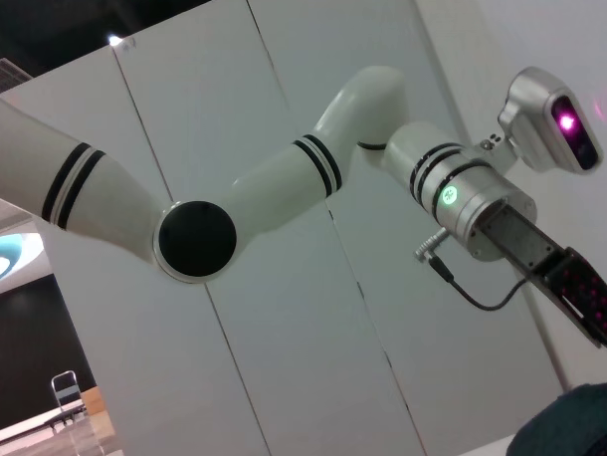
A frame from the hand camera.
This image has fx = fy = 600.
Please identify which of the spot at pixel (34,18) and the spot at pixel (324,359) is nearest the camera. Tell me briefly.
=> Looks like the spot at pixel (324,359).
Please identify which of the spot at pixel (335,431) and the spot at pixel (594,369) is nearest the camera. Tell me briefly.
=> Looks like the spot at pixel (594,369).
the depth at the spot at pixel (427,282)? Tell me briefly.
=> The camera is 1.39 m from the spot at pixel (427,282).
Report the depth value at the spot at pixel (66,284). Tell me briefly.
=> 1.53 m or so.
